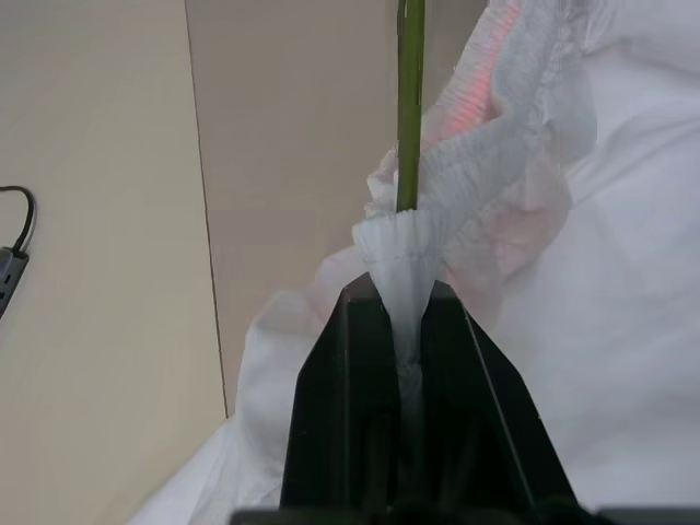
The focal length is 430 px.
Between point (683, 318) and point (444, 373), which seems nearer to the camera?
point (444, 373)

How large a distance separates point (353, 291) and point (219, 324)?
0.670 ft

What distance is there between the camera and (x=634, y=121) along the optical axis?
185mm

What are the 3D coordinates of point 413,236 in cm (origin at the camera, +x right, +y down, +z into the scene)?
(1.0, -0.4, 7.1)

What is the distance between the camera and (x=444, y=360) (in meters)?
0.06

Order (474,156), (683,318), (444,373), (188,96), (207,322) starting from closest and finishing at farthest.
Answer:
(444,373) → (474,156) → (683,318) → (207,322) → (188,96)

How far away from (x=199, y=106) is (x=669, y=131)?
1.010 ft

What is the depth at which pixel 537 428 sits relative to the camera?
61 millimetres

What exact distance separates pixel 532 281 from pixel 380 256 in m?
0.13

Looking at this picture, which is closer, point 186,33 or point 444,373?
point 444,373

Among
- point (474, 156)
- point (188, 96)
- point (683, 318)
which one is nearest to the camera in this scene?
point (474, 156)

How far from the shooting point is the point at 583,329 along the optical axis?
0.17 m

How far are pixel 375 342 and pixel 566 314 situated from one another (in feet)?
0.45

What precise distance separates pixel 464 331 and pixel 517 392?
1.2 cm

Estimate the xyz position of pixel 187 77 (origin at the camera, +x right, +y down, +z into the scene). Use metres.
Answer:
(-0.137, -0.154, 0.355)

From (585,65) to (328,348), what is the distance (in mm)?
192

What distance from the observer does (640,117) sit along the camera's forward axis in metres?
0.18

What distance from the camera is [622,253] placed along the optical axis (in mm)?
176

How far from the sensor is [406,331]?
2.80 inches

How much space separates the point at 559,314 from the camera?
0.575 ft

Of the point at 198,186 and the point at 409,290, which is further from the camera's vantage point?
the point at 198,186

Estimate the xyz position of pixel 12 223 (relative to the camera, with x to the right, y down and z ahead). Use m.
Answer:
(-0.322, -0.036, 0.402)

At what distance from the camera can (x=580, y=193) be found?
183 mm
